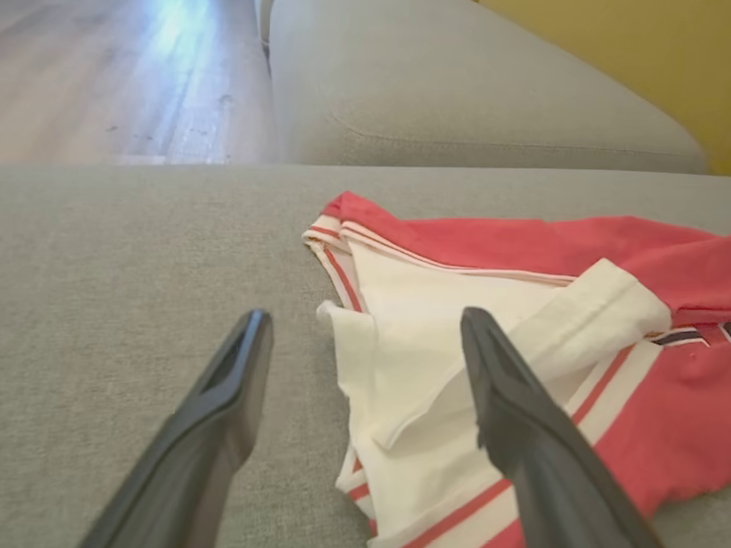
the surface at (558,338) camera range: 186 millimetres
estimated 3D distance, the surface at (115,22) to the surface at (558,338): 2437 millimetres
lens-to-surface at (115,22) distance: 2038 millimetres
deeper object, the surface at (342,477) vs the surface at (316,203): The surface at (316,203)
real distance the surface at (342,477) to the surface at (316,203): 194 millimetres
distance the surface at (351,323) to the surface at (730,294): 212 millimetres
